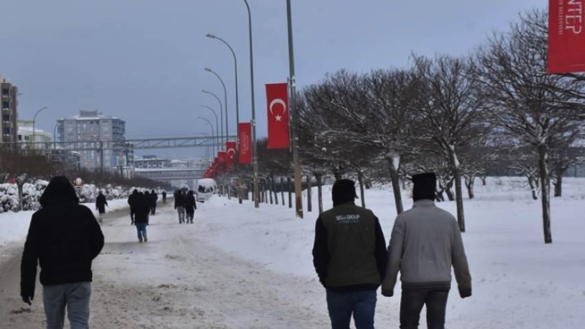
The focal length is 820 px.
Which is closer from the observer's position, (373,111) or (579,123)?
(579,123)

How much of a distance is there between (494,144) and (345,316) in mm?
23946

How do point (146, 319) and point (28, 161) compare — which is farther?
point (28, 161)

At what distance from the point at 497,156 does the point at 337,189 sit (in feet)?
124

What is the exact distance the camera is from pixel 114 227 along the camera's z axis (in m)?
38.4

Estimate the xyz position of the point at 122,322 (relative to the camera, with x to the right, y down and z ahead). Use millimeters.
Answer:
(-2253, 2094, 10781)

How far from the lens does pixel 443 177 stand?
55.4 meters

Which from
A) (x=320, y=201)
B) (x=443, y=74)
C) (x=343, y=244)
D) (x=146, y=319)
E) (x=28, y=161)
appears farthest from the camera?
(x=28, y=161)

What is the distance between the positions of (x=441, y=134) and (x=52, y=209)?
1738 centimetres

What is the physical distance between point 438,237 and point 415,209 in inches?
12.5

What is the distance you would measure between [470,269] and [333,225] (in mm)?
7379

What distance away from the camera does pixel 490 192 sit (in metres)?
72.0

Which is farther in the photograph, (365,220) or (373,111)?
(373,111)

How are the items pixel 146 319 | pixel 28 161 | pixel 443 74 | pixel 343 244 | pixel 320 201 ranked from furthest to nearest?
1. pixel 28 161
2. pixel 320 201
3. pixel 443 74
4. pixel 146 319
5. pixel 343 244

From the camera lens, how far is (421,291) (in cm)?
670

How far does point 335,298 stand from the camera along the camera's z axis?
6.74 m

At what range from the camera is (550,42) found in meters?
11.2

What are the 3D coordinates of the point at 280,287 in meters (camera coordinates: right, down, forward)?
(-0.21, 2.23, 14.84)

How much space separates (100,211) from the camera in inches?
1764

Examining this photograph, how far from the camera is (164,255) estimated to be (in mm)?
22190

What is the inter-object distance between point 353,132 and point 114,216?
33.7 metres

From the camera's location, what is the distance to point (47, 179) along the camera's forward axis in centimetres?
6041

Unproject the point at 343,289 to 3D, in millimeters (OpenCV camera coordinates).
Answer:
(419, 1023, 6665)
